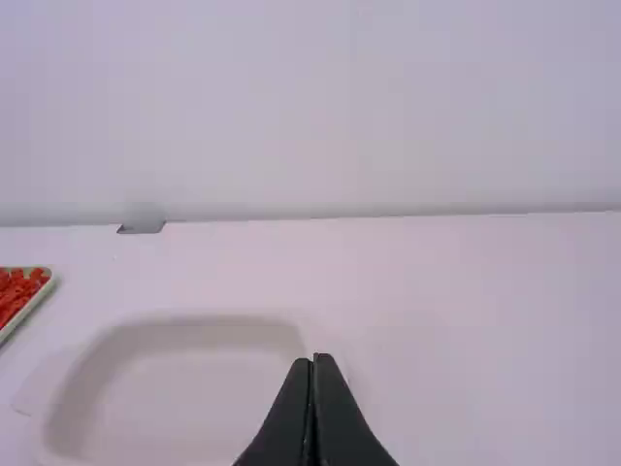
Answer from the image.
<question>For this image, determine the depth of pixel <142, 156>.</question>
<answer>554 millimetres</answer>
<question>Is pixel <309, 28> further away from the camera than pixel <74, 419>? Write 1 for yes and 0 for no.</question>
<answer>1</answer>
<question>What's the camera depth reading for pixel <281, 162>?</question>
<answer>563 millimetres</answer>
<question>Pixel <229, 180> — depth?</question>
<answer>573 millimetres</answer>
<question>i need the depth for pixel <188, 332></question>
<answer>349 millimetres</answer>
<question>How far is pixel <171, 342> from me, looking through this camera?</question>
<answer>348 millimetres</answer>
